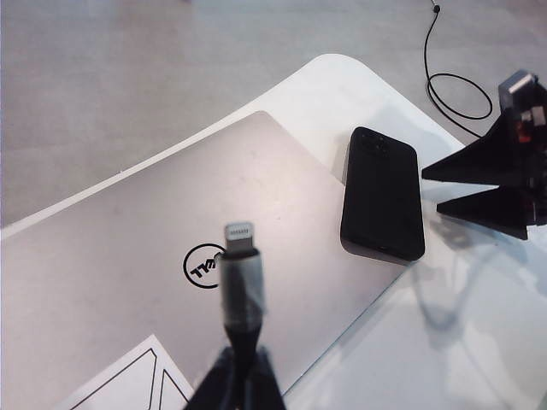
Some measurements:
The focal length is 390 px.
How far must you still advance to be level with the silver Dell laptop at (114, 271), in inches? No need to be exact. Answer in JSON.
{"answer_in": 7}
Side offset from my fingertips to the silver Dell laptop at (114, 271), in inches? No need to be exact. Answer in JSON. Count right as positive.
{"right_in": -5}
